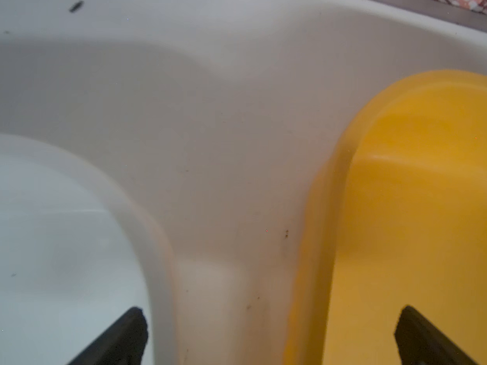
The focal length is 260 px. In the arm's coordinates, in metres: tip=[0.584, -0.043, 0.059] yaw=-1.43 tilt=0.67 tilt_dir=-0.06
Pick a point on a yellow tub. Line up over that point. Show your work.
Yellow tub: at (477, 201)
Going straight down, the gripper lands at: (254, 293)
Gap right in the image ≈ 0.127 m
Gap up in the image ≈ 0.044 m
Image right, in the arm's axes = (cos(yaw), sin(yaw)) = (cos(-1.43), sin(-1.43)) = (0.140, -0.990)
Image up, in the arm's axes = (-sin(yaw), cos(yaw)) = (0.990, 0.140)
Move = gap right × image right + gap up × image up = 0.127 × (0.140, -0.990) + 0.044 × (0.990, 0.140) = (0.061, -0.120) m
New position = tip + move = (0.584, -0.043) + (0.061, -0.120) = (0.645, -0.163) m
Distance to move = √(0.061² + (-0.120)²) = 0.135 m
Lined up before the move (within 0.02 m)? 0.135 ≥ 0.02, so no
